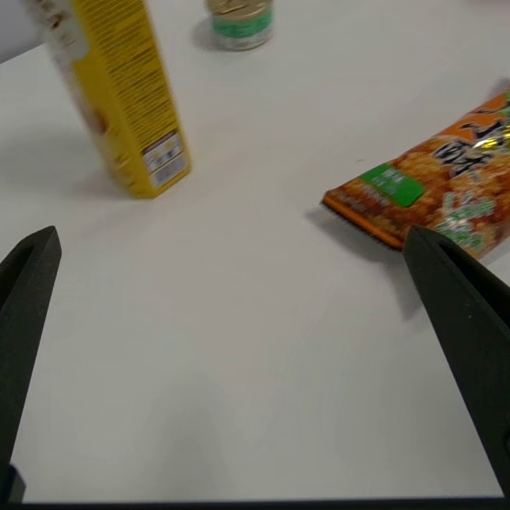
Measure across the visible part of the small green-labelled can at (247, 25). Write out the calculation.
True size ≈ 5.6 cm
Opposite edges: (212, 25), (271, 25)
Size in pixels = 271 - 212 = 59 px
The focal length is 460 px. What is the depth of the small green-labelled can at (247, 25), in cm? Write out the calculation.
Distance from the camera = focal length × true size / size in pixels = 460 × 5.6 / 59 = 43.7 cm
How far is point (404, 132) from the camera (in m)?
0.359
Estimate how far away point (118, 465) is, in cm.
26.4
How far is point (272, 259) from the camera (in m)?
0.319
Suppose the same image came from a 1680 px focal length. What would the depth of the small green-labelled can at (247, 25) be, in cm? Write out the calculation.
Distance from the camera = focal length × true size / size in pixels = 1680 × 5.6 / 59 = 159.5 cm
